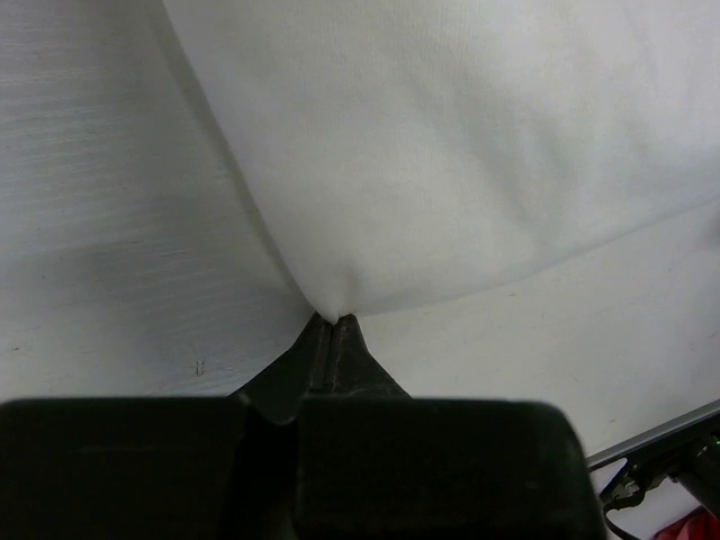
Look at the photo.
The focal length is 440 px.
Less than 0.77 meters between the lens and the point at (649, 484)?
yes
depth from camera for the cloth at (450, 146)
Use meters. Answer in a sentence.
The camera is separated from the cloth at (450, 146) by 0.131 meters.
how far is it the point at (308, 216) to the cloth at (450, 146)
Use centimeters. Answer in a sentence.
A straight line from the point at (308, 216) to the cloth at (450, 146) would be 4.7 centimeters long.
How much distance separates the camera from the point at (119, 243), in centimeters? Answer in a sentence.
The distance between the lens and the point at (119, 243) is 10.7 centimeters.
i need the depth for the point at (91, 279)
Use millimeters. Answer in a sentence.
From the lens, the point at (91, 279) is about 109 millimeters away.
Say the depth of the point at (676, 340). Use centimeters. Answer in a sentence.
From the lens, the point at (676, 340) is about 27.4 centimeters away.
